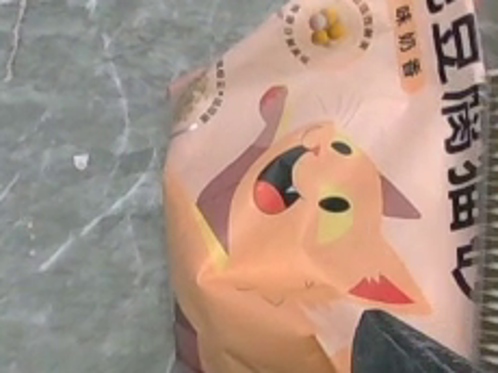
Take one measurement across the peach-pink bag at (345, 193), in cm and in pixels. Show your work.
Real size ≈ 13.8 cm
Opposite edges: (164, 188), (478, 198)
Size in pixels = sqrt((478 - 164)^2 + (198 - 188)^2) = 314 px
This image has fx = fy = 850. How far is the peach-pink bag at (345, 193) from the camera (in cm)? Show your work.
Depth = focal length * real size / size in pixels = 850 * 13.8 / 314 = 37.4 cm
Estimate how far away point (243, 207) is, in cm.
36.2
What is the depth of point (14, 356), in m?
0.408
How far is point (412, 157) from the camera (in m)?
0.345
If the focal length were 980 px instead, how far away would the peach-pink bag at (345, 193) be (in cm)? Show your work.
Depth = focal length * real size / size in pixels = 980 * 13.8 / 314 = 43.1 cm
